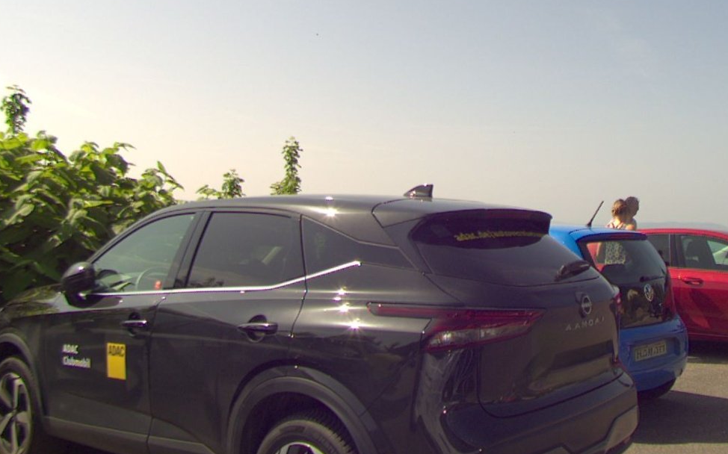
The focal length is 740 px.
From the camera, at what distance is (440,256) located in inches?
113

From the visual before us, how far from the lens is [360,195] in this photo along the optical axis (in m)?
3.41

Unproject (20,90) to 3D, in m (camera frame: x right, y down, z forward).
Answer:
(-5.46, -2.11, 12.18)

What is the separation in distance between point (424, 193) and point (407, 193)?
0.54 feet

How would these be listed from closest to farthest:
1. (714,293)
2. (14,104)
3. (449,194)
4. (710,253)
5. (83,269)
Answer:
(449,194) < (83,269) < (714,293) < (710,253) < (14,104)

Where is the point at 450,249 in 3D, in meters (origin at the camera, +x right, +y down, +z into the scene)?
(0.35, 0.09, 2.99)

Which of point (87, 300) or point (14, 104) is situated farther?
point (14, 104)

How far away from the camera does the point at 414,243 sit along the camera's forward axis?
9.67 feet

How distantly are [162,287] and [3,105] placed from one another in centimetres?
973

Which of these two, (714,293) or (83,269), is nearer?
(83,269)

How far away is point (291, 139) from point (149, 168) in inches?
286

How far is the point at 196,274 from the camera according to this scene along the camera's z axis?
3732mm

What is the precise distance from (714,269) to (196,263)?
21.2 ft

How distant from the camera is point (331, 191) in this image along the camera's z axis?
3682 mm

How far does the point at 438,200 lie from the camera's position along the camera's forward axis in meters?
3.34

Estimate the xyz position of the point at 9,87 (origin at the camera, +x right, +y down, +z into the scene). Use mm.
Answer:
(-5671, -2166, 12239)

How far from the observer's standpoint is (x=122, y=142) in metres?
7.83

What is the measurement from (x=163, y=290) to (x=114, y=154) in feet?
16.3

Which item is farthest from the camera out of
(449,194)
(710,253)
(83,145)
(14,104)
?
(14,104)

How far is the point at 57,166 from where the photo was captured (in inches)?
287

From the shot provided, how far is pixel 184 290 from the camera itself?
12.6 feet

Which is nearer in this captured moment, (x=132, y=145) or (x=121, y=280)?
(x=121, y=280)

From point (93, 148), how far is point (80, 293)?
4303 millimetres
